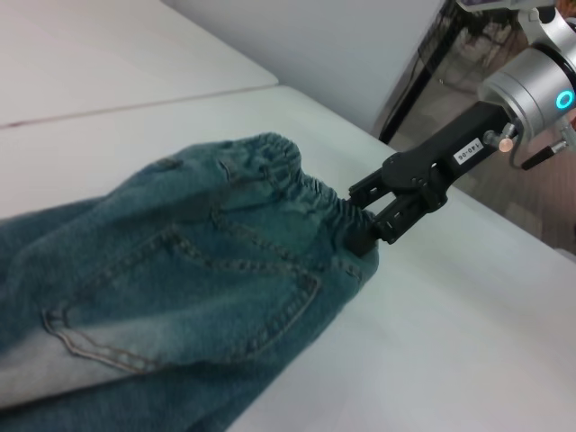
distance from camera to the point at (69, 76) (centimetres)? 52.3 cm.
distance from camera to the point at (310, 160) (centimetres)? 60.2 cm.
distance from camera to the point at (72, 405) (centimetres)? 24.3 cm.
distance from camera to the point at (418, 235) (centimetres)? 56.2 cm.
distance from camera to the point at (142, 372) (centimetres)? 26.9 cm.
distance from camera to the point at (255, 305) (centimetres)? 34.0 cm.
